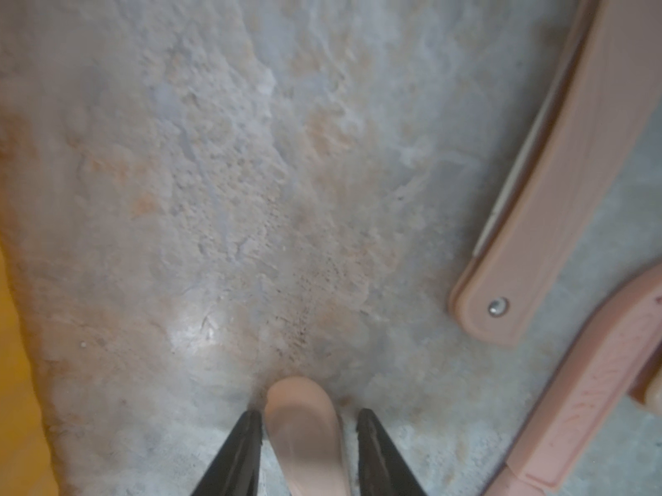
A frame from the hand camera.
camera to the bench located at (201, 193) distance pls
Answer:
The bench located at (201, 193) sits about 7.4 cm away.
What depth would a depth sensor at the camera report for the pink knife located at (304, 451)?
Answer:
Roughly 8.8 cm.
Camera distance of point (624, 19)?
Answer:
6.9 cm, roughly.
quick q: point (447, 142) under 10 cm from the cam?
Answer:
Yes.
Range to point (337, 58)?
Answer:
7.1 cm or so.
Point (432, 200) — depth?
Answer:
About 8.2 cm from the camera.
